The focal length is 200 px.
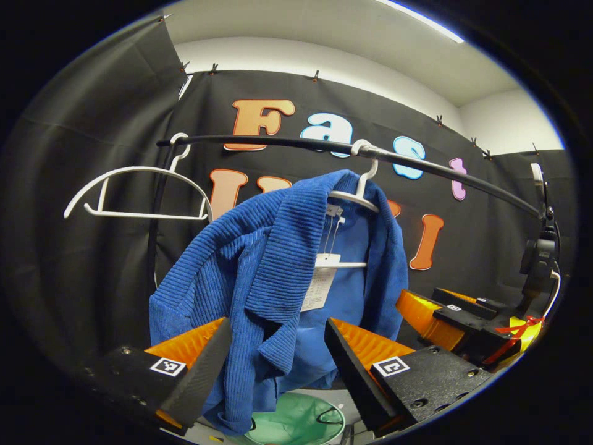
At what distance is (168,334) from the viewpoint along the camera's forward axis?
115 mm

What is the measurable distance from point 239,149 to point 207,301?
69.4 centimetres

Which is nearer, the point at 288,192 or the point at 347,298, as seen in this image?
the point at 288,192

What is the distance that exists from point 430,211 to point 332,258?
0.795m

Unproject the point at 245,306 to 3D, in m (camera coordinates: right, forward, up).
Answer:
(-0.042, 0.150, -0.081)

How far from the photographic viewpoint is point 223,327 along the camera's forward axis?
0.396 ft

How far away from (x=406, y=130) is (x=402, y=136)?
6.4 centimetres

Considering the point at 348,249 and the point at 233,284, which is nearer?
the point at 233,284

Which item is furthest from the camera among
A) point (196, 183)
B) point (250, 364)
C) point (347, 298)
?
point (196, 183)

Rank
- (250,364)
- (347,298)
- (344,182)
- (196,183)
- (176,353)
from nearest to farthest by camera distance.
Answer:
(176,353) < (250,364) < (344,182) < (347,298) < (196,183)

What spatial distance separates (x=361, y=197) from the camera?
0.246 m

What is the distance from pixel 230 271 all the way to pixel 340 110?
87.1cm

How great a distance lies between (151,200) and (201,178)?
275 millimetres

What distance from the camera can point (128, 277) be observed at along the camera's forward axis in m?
0.551

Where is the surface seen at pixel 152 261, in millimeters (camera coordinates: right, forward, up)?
(-294, 319, -90)

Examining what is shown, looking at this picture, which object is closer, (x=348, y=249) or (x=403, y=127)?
(x=348, y=249)

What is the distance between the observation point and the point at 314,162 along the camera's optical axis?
2.350 ft

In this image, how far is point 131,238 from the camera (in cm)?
58.7

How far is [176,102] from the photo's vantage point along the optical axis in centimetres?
68.7

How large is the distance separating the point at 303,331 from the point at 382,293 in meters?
0.135

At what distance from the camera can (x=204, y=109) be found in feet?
2.266

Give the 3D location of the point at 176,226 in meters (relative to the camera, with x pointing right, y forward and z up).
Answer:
(-0.517, 0.746, -0.018)

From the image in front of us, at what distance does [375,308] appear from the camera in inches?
10.89
